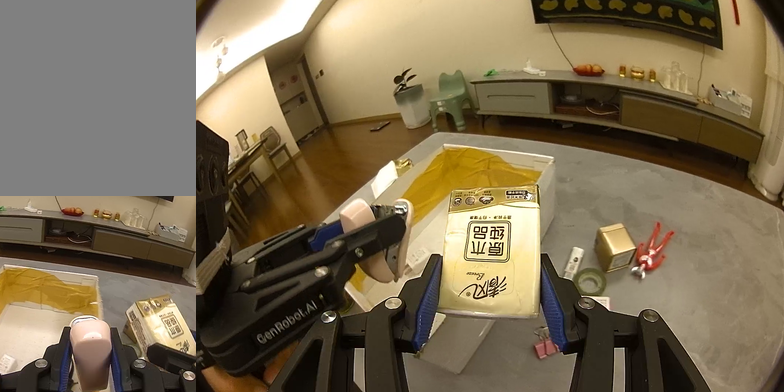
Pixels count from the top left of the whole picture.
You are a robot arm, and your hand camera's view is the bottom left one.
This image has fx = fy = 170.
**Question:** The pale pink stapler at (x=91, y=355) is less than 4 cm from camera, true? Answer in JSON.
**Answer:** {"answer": false}

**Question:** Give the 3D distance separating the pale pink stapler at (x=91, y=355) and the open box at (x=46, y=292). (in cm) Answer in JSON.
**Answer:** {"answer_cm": 31.4}

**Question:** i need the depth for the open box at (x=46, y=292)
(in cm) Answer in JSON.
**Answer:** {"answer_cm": 38.1}

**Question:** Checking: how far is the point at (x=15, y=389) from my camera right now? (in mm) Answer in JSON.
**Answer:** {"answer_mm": 63}

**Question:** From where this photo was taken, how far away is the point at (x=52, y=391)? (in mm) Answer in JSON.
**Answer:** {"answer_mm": 66}

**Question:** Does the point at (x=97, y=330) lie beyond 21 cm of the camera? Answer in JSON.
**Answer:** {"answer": false}

